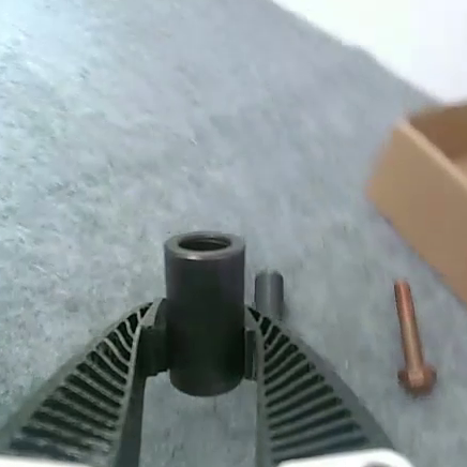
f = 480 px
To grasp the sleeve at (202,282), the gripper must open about 19 mm.
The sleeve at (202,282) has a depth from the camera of 116 mm.
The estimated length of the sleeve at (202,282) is 43 mm.
